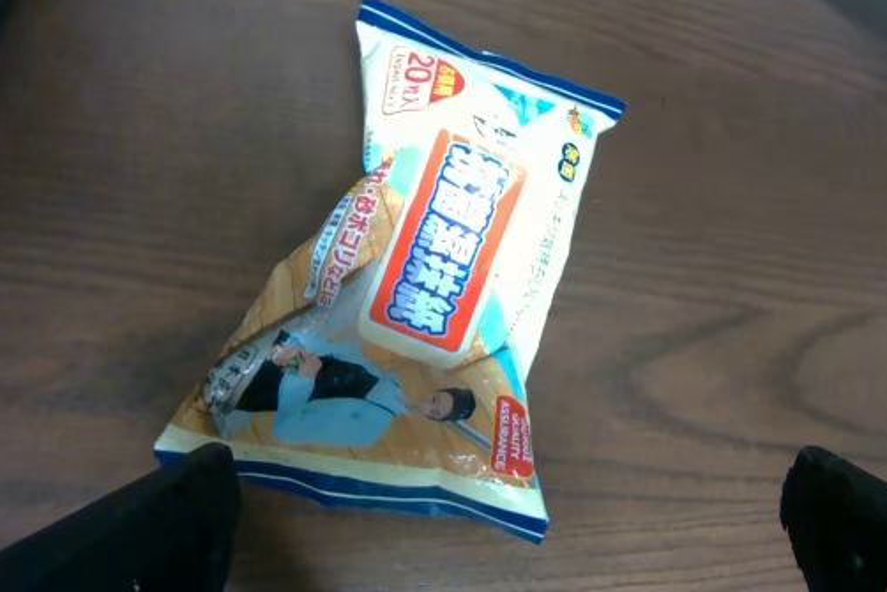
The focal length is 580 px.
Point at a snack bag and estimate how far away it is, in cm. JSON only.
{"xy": [359, 398], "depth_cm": 20.4}
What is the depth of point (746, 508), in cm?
26.3
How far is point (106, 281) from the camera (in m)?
0.226
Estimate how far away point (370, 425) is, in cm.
19.8
